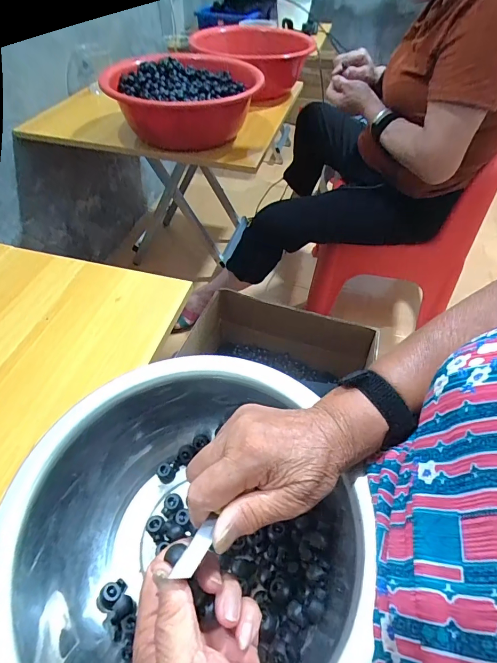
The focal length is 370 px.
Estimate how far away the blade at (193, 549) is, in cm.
22.4
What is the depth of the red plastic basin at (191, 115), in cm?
80.9
